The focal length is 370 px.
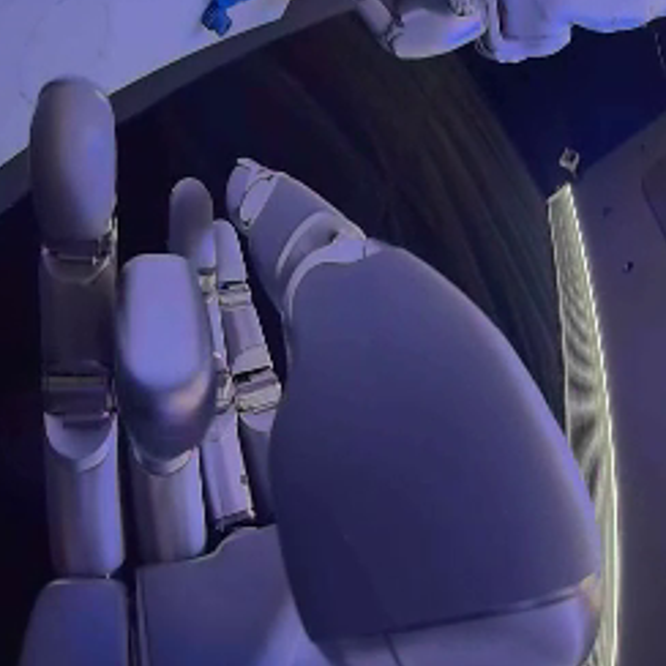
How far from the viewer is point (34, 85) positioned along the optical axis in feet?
0.482

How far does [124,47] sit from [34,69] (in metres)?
0.075

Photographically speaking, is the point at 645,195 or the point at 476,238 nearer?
the point at 476,238

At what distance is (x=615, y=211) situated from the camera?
2.139 metres

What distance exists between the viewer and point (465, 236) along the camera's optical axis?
1.326 m

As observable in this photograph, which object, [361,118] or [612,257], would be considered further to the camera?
[612,257]

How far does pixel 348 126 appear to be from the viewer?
0.949 meters

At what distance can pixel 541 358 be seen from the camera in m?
1.684

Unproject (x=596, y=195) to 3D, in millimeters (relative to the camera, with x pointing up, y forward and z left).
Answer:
(832, 2372, -2076)

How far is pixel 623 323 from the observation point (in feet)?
5.719

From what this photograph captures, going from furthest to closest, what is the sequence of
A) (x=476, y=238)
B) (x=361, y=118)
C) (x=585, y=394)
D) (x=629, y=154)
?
(x=629, y=154) → (x=585, y=394) → (x=476, y=238) → (x=361, y=118)

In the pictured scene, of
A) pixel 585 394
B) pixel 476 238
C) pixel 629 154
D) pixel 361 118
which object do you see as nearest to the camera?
pixel 361 118

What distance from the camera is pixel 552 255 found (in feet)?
8.120

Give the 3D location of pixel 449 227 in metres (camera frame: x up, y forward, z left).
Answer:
(0.295, 1.243, -0.413)

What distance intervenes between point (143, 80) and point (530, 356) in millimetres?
1717

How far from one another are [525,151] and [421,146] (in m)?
1.954

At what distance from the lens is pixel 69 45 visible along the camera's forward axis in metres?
0.152

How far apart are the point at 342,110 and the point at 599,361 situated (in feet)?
5.938

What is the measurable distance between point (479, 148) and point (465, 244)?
2.497 ft

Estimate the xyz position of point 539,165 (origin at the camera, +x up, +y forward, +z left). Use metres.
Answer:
(1.103, 2.673, -1.739)

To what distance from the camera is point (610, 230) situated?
211.5 cm

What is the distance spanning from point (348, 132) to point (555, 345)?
5.597 feet
